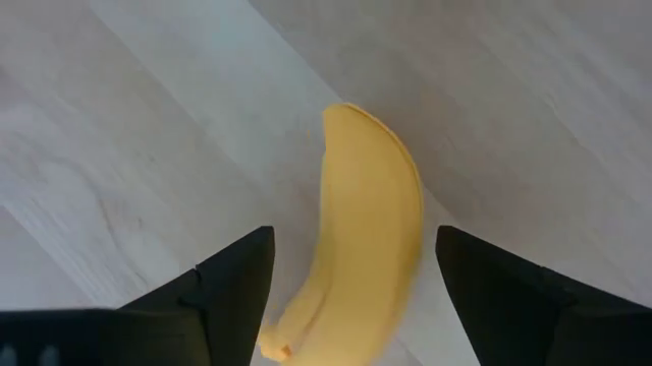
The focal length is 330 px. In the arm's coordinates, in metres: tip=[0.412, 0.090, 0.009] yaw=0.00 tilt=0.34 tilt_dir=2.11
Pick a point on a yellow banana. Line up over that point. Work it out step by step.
Yellow banana: pixel (368, 234)
Spot straight below the gripper: (359, 243)
Error right in the image ≈ 0.003 m
Error up in the image ≈ 0.004 m
Image right, in the arm's axes = (cos(yaw), sin(yaw)) = (cos(0.00), sin(0.00)) = (1.000, 0.000)
Image up, in the arm's axes = (-sin(yaw), cos(yaw)) = (0.000, 1.000)
Move = error right · image right + error up · image up = 0.003 · (1.000, 0.000) + 0.004 · (0.000, 1.000) = (0.003, 0.004) m
New position = tip + move = (0.412, 0.090) + (0.003, 0.004) = (0.415, 0.094) m
Distance to move = √(0.003² + 0.004²) = 0.005 m
Lined up to begin with (within 0.02 m)? 0.005 < 0.02, so yes
